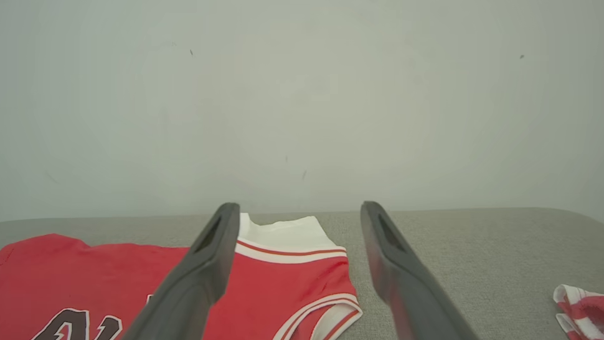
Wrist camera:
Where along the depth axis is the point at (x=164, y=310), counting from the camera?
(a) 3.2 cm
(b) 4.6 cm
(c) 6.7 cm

(c)

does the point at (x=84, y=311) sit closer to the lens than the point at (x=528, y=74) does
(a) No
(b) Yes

(b)

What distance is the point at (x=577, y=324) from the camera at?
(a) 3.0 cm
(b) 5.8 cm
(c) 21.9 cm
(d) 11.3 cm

(c)

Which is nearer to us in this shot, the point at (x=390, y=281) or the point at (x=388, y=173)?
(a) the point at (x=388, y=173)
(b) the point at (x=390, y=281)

(b)

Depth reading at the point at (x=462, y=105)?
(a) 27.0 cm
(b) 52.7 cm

(b)

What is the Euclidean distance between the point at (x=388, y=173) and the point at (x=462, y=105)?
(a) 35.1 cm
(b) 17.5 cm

(b)

